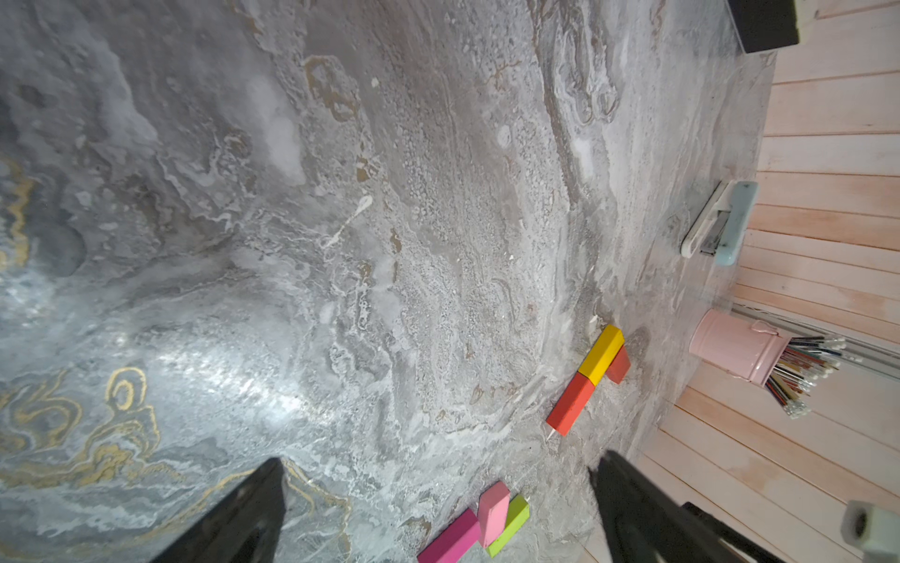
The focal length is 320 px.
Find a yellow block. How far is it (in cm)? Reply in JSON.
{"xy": [611, 341], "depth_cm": 33.0}
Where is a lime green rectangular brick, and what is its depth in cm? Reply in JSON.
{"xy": [517, 517], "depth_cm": 33.9}
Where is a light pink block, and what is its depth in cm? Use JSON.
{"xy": [495, 499], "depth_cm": 29.7}
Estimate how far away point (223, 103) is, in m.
0.101
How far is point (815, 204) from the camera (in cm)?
48.2
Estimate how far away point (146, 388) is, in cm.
11.5
